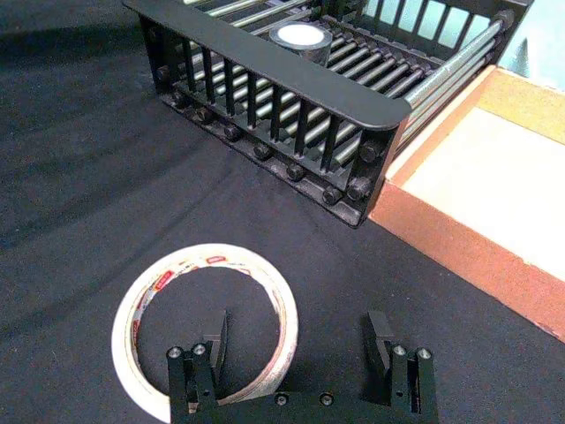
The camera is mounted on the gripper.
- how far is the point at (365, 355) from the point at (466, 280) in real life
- 8.3 cm.
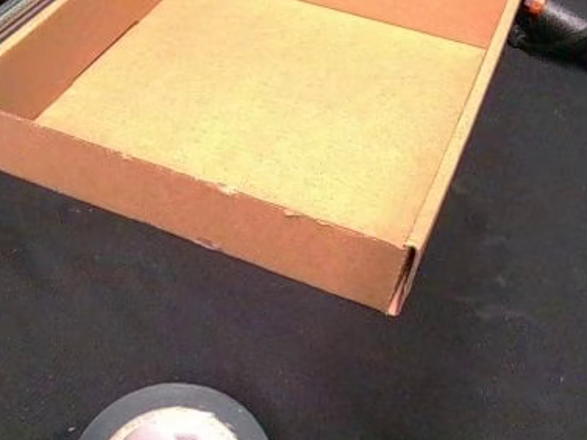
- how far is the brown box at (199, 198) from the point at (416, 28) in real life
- 19.9 cm.
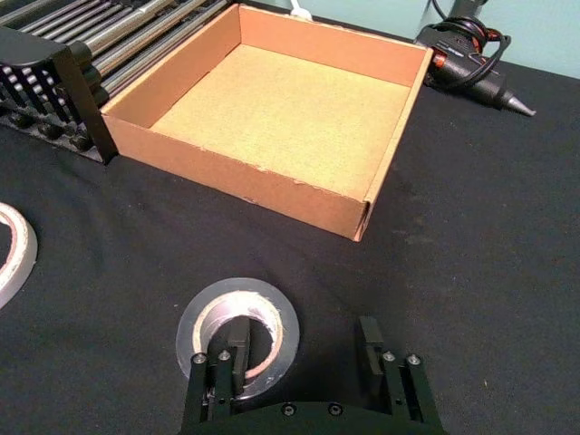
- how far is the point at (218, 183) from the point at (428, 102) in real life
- 21.2 cm.
